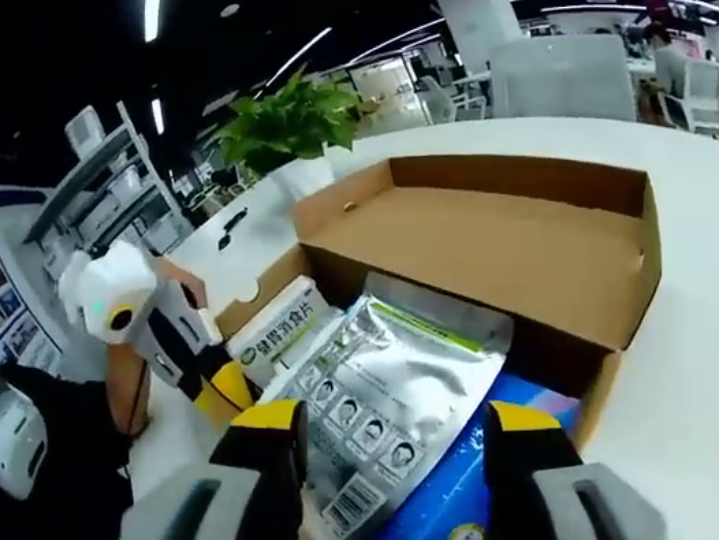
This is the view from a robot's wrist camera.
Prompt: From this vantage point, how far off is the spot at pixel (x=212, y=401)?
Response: ~19.8 cm

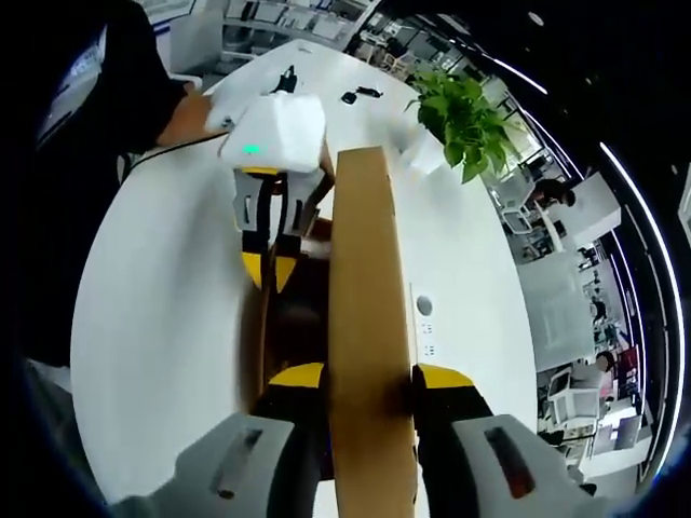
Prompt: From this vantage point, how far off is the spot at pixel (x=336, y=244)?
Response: ~14.2 cm

